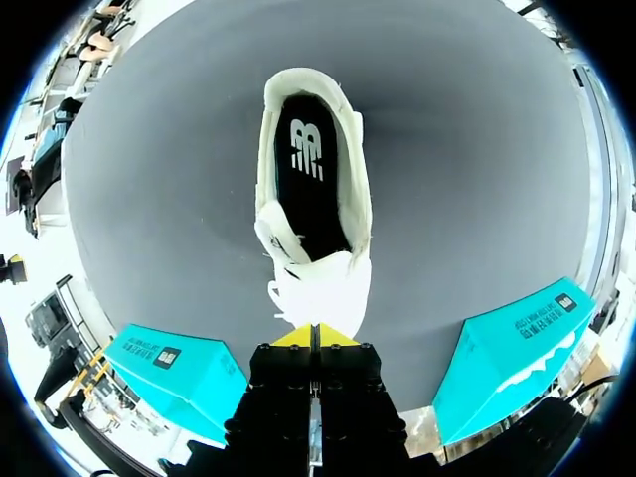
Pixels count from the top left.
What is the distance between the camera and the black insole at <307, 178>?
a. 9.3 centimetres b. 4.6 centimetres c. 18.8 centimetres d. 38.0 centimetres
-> c
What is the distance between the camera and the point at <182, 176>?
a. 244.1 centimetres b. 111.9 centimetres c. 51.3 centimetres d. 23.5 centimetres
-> d
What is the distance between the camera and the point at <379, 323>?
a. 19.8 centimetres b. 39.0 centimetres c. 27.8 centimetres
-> c
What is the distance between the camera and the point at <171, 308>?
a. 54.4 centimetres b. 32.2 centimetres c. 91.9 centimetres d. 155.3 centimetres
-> b
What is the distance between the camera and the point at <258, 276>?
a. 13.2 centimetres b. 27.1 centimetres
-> b
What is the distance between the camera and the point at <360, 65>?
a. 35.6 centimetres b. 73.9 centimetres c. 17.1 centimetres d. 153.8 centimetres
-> c
